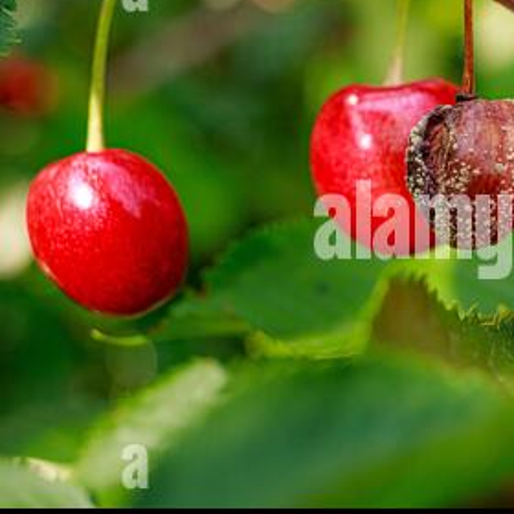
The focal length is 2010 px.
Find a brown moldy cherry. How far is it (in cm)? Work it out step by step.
Pixel: (474, 169)
Edges: (454, 246), (494, 101)
Size in the image = sqrt((494 - 454)^2 + (246 - 101)^2) = 150 px
Actual size ≈ 1.7 cm
Distance = focal length * actual size / size in the image = 2010 * 1.7 / 150 = 22.8 cm
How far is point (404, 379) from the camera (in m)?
0.169
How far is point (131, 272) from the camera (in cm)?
26.1
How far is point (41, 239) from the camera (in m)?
0.263
